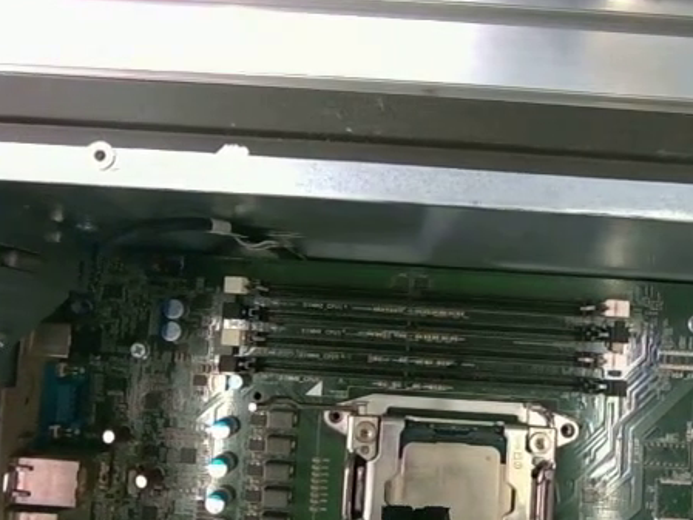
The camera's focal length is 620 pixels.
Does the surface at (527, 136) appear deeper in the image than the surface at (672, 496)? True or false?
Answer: false
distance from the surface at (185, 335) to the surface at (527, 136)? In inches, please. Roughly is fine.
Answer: about 7in
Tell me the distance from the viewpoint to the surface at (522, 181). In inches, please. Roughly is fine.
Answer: about 4in
